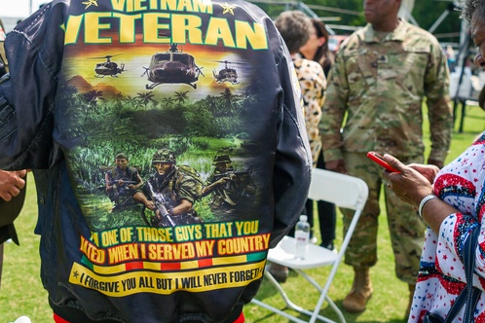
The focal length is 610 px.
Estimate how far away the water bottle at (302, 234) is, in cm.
413.7
